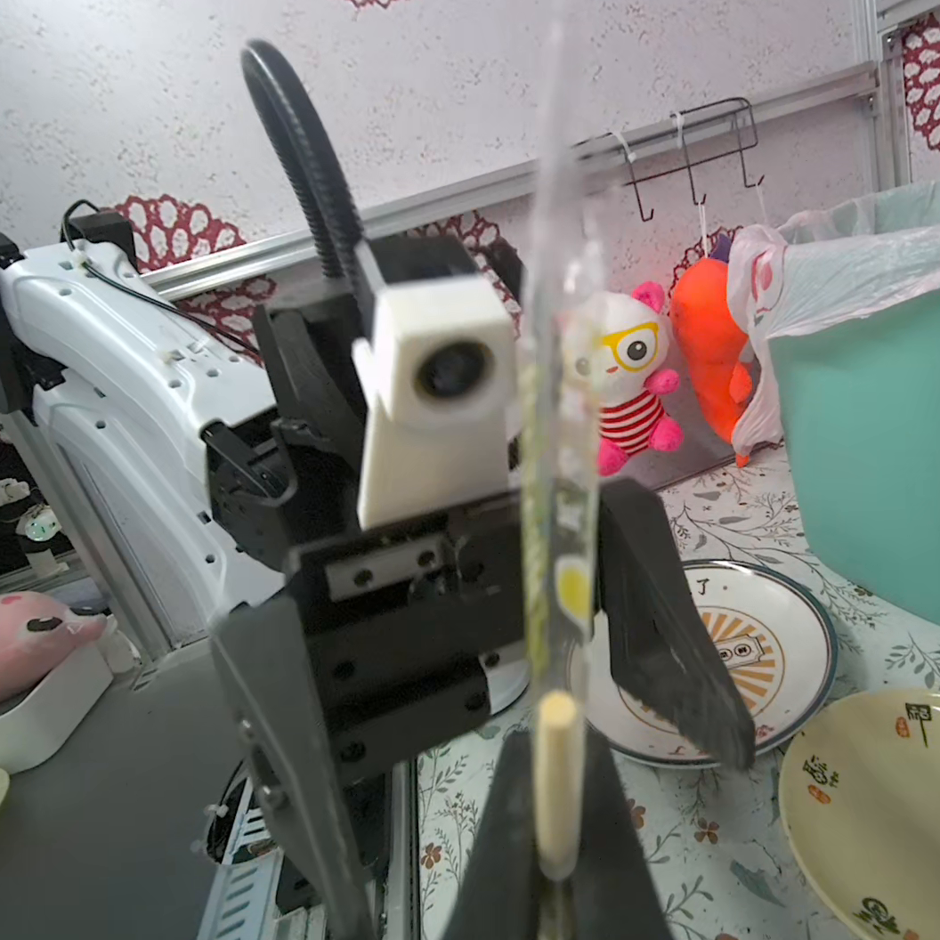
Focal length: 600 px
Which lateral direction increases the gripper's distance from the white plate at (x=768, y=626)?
left
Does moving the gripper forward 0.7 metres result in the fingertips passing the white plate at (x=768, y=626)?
yes
